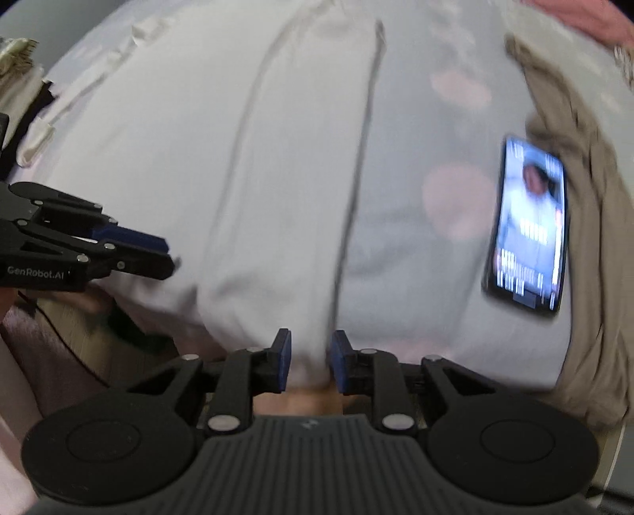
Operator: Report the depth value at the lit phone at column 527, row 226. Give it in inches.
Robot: approx. 8.1 in
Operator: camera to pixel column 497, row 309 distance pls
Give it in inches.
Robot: approx. 7.8 in
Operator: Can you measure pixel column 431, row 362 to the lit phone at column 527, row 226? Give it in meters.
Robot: approx. 0.202 m
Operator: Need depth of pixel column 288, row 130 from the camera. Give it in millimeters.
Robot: approx. 264 mm
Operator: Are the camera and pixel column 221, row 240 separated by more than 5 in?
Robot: yep
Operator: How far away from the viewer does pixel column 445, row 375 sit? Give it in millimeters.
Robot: approx. 73 mm
